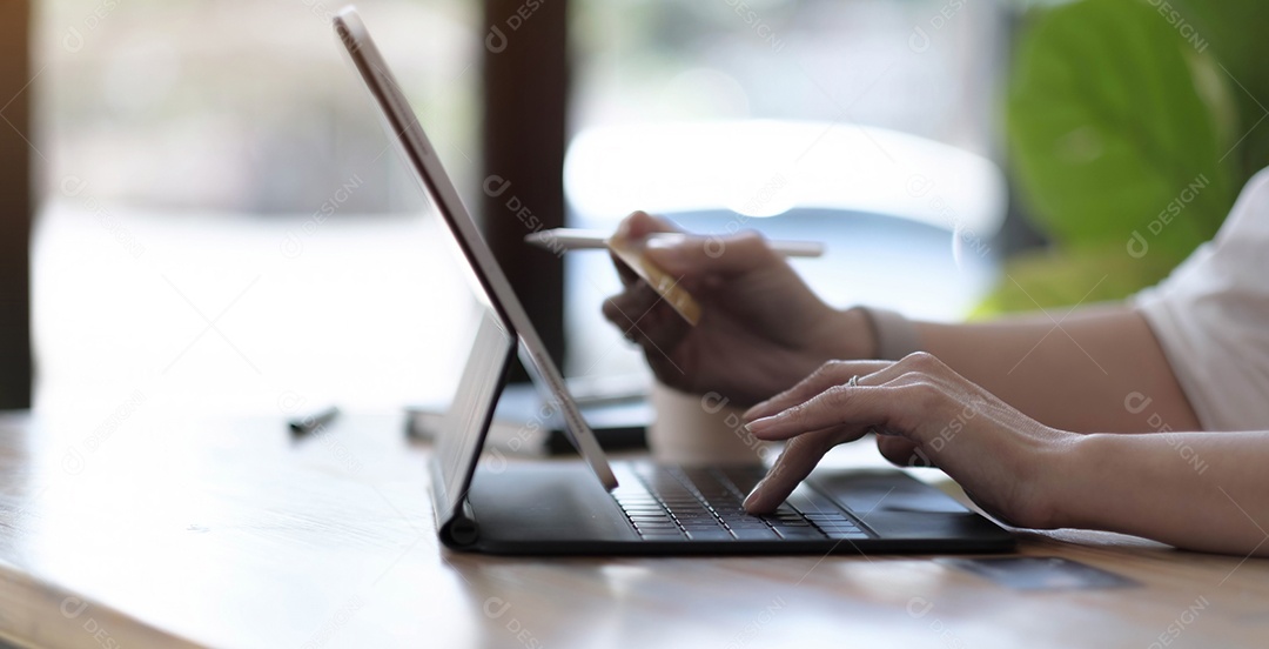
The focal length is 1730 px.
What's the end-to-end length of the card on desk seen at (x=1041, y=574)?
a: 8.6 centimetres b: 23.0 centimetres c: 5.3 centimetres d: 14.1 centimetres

a

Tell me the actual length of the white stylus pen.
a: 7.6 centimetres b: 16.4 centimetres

b

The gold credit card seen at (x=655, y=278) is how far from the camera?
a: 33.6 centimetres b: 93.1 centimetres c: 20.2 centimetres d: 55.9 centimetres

b

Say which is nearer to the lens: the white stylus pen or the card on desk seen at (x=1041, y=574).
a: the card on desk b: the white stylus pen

a

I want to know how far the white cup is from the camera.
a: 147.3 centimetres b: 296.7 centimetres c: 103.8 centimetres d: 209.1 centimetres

c

